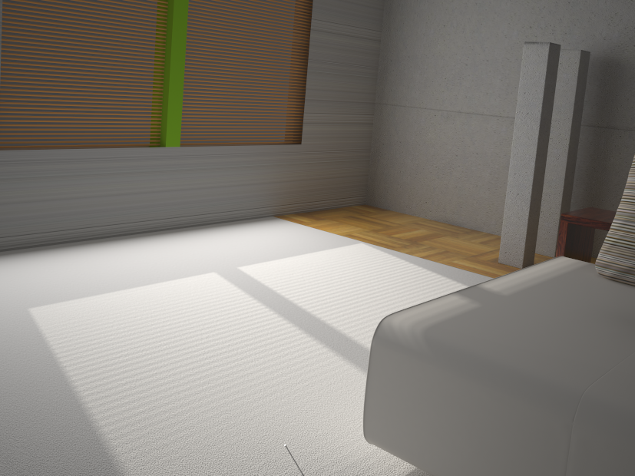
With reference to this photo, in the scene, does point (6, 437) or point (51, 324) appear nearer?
point (6, 437)

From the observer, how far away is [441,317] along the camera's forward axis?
233 cm

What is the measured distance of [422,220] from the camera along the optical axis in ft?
21.9

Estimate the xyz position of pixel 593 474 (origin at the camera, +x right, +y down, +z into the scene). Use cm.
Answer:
(71, 60, 182)

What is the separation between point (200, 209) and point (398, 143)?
2325 mm

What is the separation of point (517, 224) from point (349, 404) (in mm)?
2806

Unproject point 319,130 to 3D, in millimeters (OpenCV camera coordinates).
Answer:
(15, -1039, 6479)

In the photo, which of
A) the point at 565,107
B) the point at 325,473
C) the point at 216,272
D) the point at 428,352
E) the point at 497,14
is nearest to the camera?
the point at 428,352

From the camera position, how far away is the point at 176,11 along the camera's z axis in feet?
16.4

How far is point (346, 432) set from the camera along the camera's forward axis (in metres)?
2.60

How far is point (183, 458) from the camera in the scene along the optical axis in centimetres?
234

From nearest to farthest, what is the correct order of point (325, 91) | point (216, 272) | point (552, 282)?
point (552, 282)
point (216, 272)
point (325, 91)

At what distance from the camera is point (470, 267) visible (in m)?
5.07

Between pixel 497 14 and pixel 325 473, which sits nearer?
pixel 325 473

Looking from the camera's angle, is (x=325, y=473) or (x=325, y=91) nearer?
(x=325, y=473)

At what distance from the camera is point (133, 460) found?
7.58 ft

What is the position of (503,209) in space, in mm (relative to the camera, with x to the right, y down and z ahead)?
(1704, -259, 6219)

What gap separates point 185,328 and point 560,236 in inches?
76.2

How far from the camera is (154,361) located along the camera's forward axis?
10.0ft

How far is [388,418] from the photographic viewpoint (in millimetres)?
2256

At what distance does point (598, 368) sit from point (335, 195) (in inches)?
196

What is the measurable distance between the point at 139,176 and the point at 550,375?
383cm

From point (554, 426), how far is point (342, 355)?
150 centimetres
